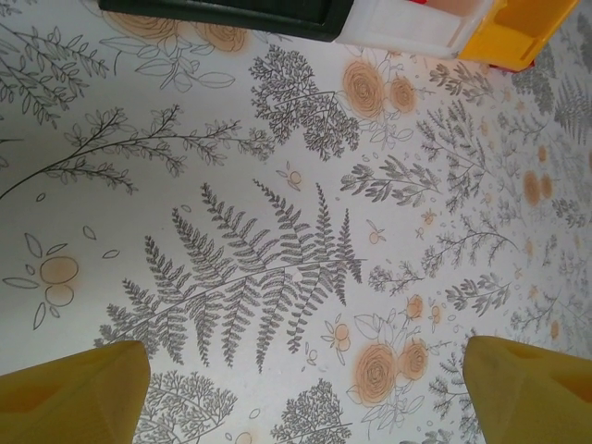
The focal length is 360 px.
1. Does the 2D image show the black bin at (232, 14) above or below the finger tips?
above
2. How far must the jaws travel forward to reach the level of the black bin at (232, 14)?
116 mm
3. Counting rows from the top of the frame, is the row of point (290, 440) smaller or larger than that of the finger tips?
larger
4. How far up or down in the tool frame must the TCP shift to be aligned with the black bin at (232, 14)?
86 mm up
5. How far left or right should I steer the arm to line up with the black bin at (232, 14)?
32 mm left
